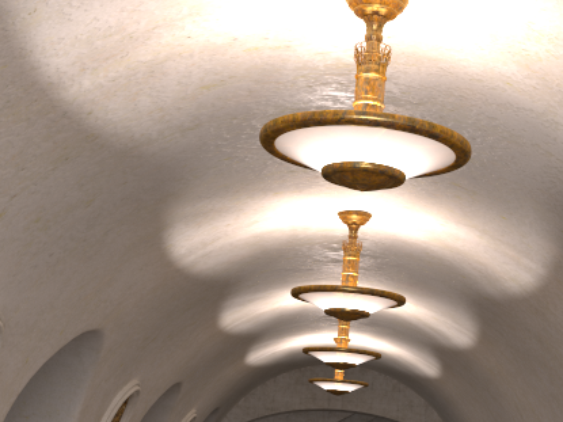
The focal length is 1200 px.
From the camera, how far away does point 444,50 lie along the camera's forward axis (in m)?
6.47

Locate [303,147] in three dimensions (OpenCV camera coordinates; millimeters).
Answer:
(104, -291, 5600)

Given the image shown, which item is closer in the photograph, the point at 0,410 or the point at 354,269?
the point at 0,410

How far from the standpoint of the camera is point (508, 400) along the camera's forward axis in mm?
15961

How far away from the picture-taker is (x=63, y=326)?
9.80 m

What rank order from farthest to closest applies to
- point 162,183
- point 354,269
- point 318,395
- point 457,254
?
point 318,395 > point 457,254 > point 354,269 > point 162,183

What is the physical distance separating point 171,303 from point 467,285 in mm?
3022

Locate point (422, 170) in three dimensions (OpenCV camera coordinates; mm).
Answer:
(671, -193, 5712)

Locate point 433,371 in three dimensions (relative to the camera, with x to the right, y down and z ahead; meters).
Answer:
(2.53, 2.67, 19.85)

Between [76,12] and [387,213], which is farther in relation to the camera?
[387,213]

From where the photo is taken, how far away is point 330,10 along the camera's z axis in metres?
6.09

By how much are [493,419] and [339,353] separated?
437 cm

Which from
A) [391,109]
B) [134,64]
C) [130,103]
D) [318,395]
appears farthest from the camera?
[318,395]

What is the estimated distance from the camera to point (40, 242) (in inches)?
312

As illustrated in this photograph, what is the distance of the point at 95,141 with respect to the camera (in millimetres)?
7072

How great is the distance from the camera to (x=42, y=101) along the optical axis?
243 inches

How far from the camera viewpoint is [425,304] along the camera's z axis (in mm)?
14546

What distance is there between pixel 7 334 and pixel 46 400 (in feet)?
11.4

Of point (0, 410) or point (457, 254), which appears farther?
point (457, 254)

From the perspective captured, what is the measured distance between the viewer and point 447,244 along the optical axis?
11008mm

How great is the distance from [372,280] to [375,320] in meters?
3.47

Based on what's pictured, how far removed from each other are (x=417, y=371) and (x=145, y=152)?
14.2 m

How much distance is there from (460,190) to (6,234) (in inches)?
136
